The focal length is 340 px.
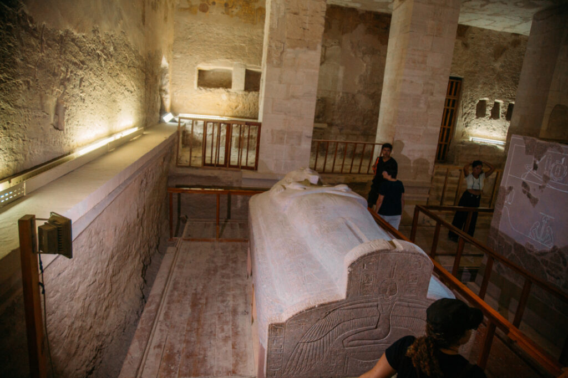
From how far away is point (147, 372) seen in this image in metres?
2.67

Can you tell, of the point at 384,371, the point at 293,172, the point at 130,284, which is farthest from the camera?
the point at 293,172

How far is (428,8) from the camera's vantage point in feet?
20.0

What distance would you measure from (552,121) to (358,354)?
25.6 feet

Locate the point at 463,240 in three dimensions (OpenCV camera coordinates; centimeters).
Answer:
(190, 54, 365)

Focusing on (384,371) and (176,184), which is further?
(176,184)

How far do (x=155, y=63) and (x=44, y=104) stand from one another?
15.4 ft

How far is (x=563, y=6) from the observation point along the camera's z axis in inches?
286

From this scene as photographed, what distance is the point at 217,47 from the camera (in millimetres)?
8594

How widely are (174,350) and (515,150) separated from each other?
440 cm

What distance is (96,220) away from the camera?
8.45ft

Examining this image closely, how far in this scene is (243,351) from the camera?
2.99m

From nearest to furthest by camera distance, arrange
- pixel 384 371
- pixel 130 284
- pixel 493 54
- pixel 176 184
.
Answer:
pixel 384 371, pixel 130 284, pixel 176 184, pixel 493 54

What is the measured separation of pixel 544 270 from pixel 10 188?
4.87 meters

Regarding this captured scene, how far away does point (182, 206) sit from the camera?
6078 mm

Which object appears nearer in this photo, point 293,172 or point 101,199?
point 101,199

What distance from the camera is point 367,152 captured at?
32.7 ft

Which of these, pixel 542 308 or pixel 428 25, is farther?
pixel 428 25

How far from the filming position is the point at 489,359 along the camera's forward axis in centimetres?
301

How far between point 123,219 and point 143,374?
1.38 meters

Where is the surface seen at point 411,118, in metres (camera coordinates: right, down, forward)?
(2.40, -1.32, 6.46)

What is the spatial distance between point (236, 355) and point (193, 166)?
3.79 metres

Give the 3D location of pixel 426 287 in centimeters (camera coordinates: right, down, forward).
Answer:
(94, 65, 228)
